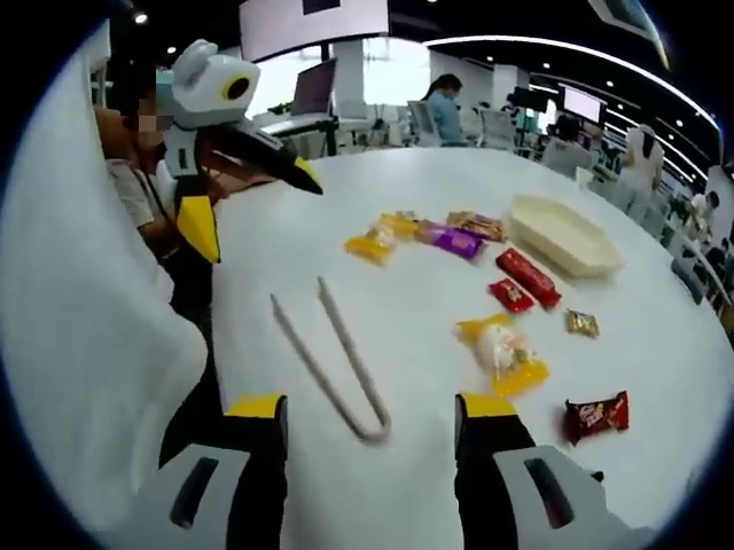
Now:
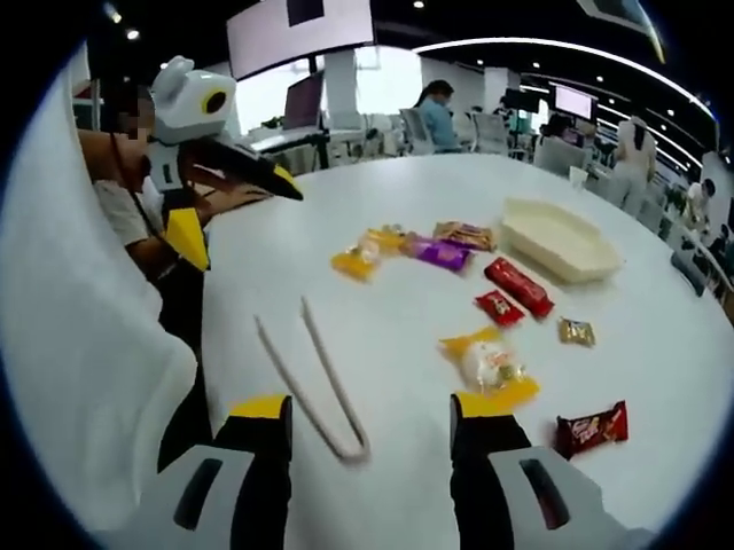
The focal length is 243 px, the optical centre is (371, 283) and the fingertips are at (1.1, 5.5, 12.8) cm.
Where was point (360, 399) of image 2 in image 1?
[381, 379]
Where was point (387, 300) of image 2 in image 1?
[403, 283]
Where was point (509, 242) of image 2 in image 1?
[519, 235]
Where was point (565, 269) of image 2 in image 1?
[572, 264]
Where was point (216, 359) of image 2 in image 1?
[228, 342]
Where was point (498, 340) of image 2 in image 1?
[510, 326]
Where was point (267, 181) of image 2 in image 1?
[287, 172]
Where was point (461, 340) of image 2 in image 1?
[476, 324]
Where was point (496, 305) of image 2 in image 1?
[508, 292]
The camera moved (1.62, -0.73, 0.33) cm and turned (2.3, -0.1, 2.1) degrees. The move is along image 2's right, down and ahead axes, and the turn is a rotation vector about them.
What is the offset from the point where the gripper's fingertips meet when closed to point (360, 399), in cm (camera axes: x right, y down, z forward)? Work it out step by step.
In image 1: (381, 379)
Lens distortion: small
Without the rotation = (381, 379) rotated by (-2.3, 0.1, -2.1) degrees = (385, 390)
Disparity in x = 385 - 360 = 25 px
Pixels from centre = 385 - 371 = 14 px
Depth = (focal length · move right - pixels from centre · move ahead) / disparity = (243 · 1.62 - 14 · 0.33) / 25 = (393.66 - 4.62) / 25 = 389.04 / 25 = 15.6 cm
Right of the camera ≈ -0.8 cm
Down from the camera ≈ 8.0 cm
Offset = (right, down, depth) - fingertips = (-0.8, 8.0, 15.6) - (1.1, 5.5, 12.8) = (-1.9, 2.5, 2.8) cm
Is that point where the fingertips would close? no
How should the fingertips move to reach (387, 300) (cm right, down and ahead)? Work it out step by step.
In image 1: (403, 283)
Lens distortion: small
Without the rotation = (403, 283) rotated by (-2.3, 0.1, -2.1) degrees = (404, 292)
Disparity in x = 404 - 387 = 17 px
Pixels from centre = 404 - 371 = 33 px
Depth = (focal length · move right - pixels from centre · move ahead) / disparity = (243 · 1.62 - 33 · 0.33) / 17 = (393.66 - 10.89) / 17 = 382.77 / 17 = 22.5 cm
Right of the camera = (x - centre x) · depth / focal length = (387 - 371) · 22.5 / 243 = 1.5 cm
Down from the camera = (y - centre y) · depth / focal length = (300 - 283) · 22.5 / 243 = 1.6 cm
Offset = (right, down, depth) - fingertips = (1.5, 1.6, 22.5) - (1.1, 5.5, 12.8) = (0.4, -3.9, 9.7) cm
Is that point where the fingertips would close? no
